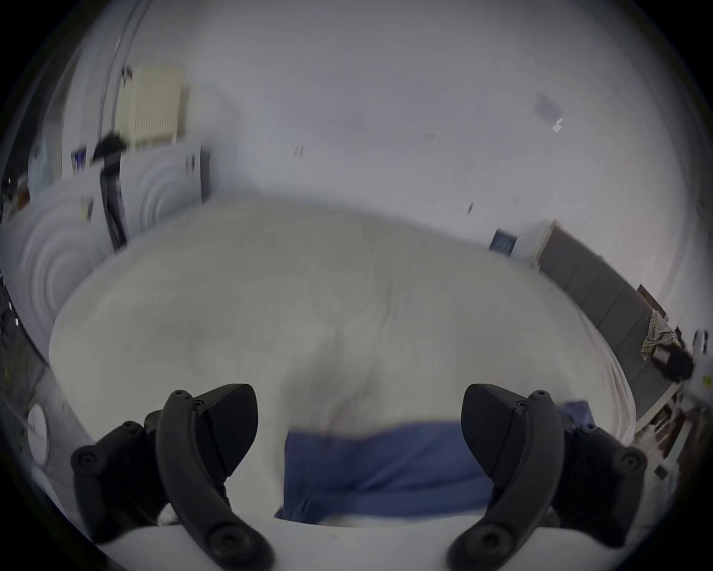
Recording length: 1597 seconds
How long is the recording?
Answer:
1597 seconds
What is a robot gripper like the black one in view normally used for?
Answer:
It is used for grasping and moving objects.
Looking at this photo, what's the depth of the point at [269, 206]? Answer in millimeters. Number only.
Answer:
905
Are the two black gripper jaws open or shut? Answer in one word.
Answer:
Open
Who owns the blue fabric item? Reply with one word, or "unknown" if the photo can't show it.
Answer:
Unknown
